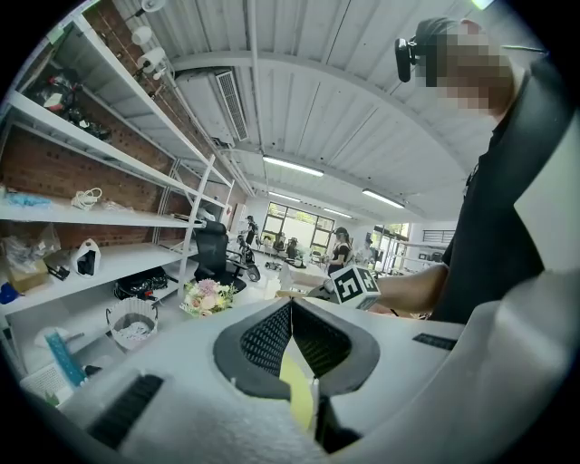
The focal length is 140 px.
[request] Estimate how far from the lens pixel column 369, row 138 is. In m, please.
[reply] Around 1.698 meters
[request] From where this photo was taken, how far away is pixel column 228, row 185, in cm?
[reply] Around 248.5 centimeters
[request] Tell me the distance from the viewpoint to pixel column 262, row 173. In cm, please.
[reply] Around 427.4 centimeters
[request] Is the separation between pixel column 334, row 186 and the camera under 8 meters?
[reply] Yes
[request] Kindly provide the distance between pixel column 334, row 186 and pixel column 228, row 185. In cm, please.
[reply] Around 286.5 centimeters
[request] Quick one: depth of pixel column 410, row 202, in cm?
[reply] Around 311.7 centimeters
